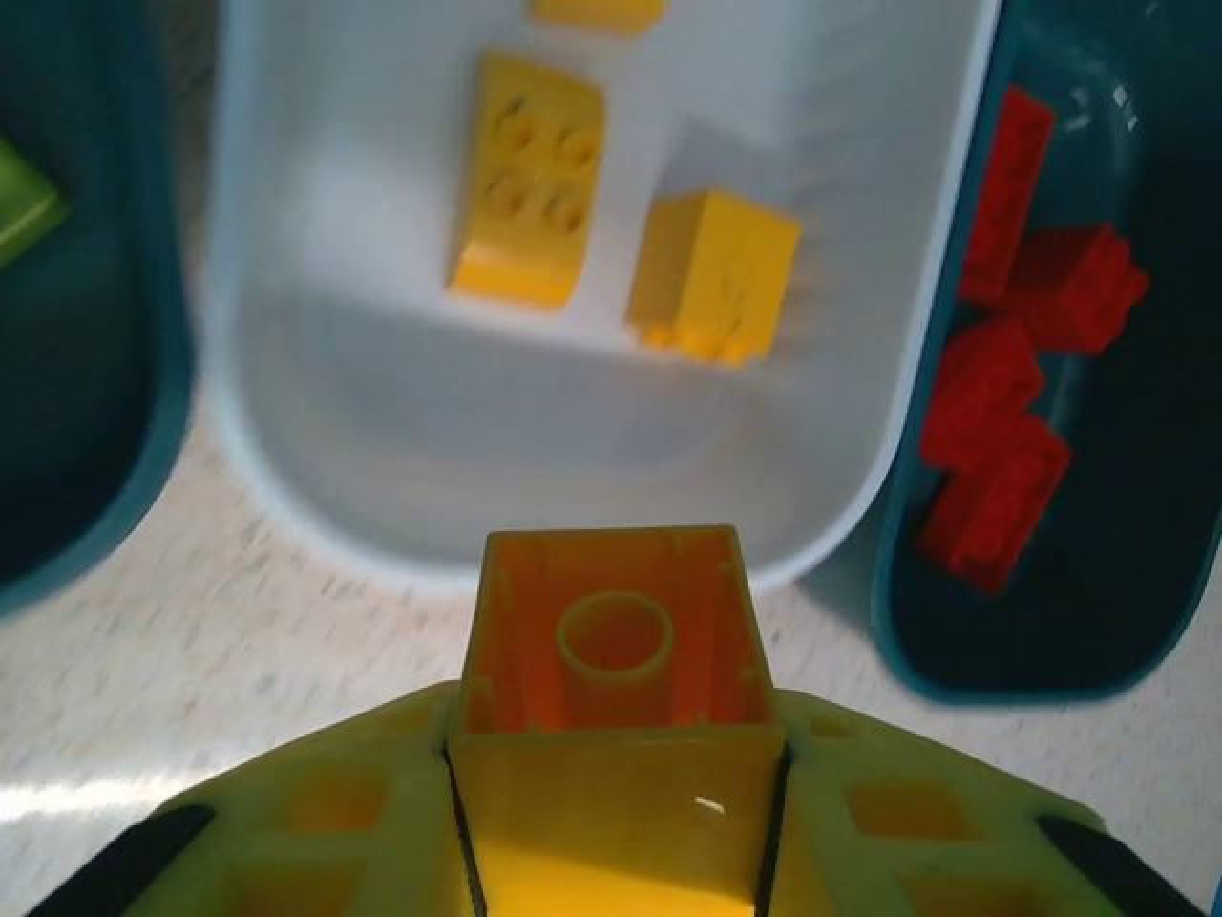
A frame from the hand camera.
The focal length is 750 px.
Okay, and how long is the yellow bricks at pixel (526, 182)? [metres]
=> 0.059 metres
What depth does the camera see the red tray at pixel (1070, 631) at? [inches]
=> 11.1 inches
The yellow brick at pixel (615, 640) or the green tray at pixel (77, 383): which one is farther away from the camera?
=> the green tray
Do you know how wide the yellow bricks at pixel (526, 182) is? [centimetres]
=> 3.3 centimetres
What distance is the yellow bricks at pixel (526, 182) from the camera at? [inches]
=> 7.3 inches
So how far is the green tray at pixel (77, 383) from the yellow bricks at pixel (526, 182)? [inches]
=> 4.5 inches
